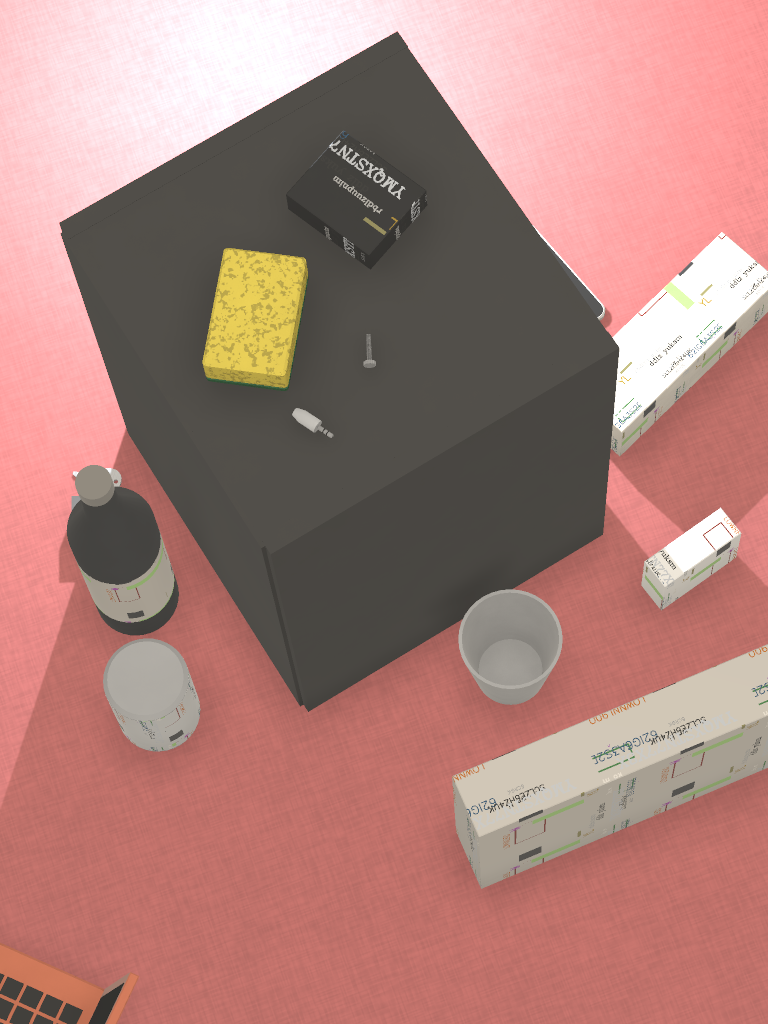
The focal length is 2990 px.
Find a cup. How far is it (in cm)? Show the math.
Location: (510, 644)
Endpoints: (484, 597), (540, 688)
Size in the image = √((540 − 484)² + (688 − 597)²) = 107 px
Actual size ≈ 9.3 cm
Distance from the camera = focal length × actual size / size in the image = 2990 × 9.3 / 107 = 259.9 cm
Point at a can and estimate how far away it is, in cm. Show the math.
Location: (152, 694)
Endpoints: (114, 712), (190, 677)
Size in the image = √((190 − 114)² + (712 − 677)²) = 84 px
Actual size ≈ 7.2 cm
Distance from the camera = focal length × actual size / size in the image = 2990 × 7.2 / 84 = 256.3 cm
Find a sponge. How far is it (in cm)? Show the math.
Location: (255, 319)
Endpoints: (243, 385), (267, 253)
Size in the image = √((267 − 243)² + (385 − 253)²) = 134 px
Actual size ≈ 10.4 cm
Distance from the camera = focal length × actual size / size in the image = 2990 × 10.4 / 134 = 232.1 cm
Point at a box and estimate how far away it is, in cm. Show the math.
Location: (690, 559)
Endpoints: (646, 590), (736, 527)
Size in the image = √((736 − 646)² + (590 − 527)²) = 110 px
Actual size ≈ 10.1 cm
Distance from the camera = focal length × actual size / size in the image = 2990 × 10.1 / 110 = 274.5 cm
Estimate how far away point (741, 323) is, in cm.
273.1
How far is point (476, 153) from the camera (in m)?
2.358
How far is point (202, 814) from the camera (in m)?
2.641
